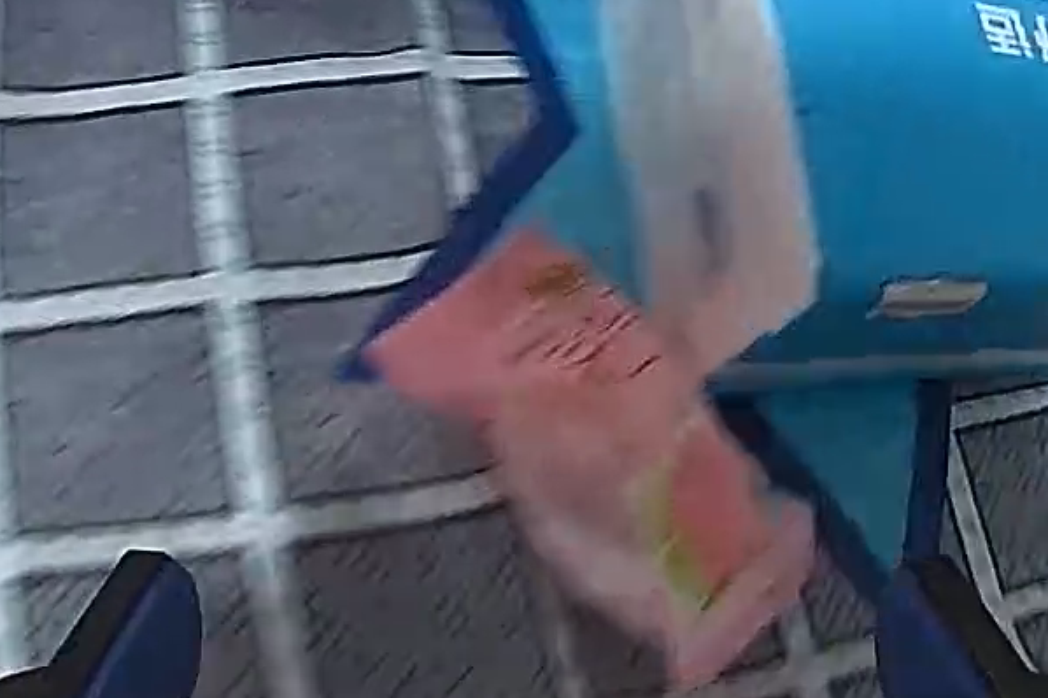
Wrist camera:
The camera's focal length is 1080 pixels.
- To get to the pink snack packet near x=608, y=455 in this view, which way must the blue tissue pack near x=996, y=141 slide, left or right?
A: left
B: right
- A: left
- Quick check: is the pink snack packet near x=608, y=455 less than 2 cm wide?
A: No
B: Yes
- A: No
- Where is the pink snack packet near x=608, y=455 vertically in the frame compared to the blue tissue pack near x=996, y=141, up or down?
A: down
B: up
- A: down
